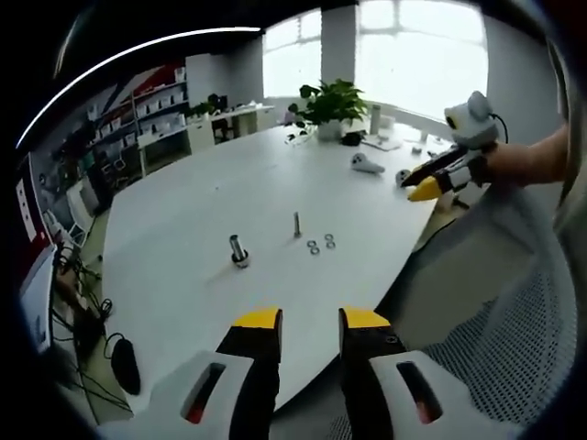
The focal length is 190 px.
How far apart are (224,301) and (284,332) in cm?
11.9

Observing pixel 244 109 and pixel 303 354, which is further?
pixel 244 109

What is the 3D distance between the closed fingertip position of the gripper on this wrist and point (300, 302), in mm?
191

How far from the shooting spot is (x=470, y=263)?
8.34 inches

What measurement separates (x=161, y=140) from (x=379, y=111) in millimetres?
4809

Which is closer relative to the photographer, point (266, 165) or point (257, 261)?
point (257, 261)

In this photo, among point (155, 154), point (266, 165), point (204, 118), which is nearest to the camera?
point (266, 165)

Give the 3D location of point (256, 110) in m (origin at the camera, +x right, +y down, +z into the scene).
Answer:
(-0.899, -1.979, 2.904)

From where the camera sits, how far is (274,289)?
1.042 ft

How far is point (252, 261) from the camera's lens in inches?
14.37

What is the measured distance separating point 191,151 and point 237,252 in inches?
115.53

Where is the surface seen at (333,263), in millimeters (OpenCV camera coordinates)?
(48, 75, 359)

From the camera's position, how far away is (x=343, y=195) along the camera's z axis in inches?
21.41

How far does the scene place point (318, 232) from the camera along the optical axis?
1.399 ft

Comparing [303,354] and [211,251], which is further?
[211,251]

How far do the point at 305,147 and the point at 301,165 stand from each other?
0.781ft

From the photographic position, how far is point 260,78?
336.9 centimetres

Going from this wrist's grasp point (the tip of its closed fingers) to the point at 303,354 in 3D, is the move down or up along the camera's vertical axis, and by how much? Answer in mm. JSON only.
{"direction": "down", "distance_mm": 135}

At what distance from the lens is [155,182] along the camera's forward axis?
2.305ft

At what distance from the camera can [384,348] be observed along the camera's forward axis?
0.06m

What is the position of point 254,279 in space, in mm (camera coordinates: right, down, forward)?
(-96, 100, 334)

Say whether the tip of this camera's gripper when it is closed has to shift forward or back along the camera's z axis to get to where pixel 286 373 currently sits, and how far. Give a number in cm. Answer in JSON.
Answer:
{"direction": "forward", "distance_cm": 8.4}

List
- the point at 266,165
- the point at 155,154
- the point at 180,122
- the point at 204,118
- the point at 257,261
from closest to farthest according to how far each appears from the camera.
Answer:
the point at 257,261 → the point at 266,165 → the point at 180,122 → the point at 204,118 → the point at 155,154

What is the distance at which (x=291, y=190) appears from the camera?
1.865ft

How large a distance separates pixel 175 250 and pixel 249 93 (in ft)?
15.92

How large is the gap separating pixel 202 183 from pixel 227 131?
156.23 inches

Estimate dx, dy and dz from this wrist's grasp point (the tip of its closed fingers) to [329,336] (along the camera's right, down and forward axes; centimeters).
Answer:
(3.5, 11.7, 12.7)
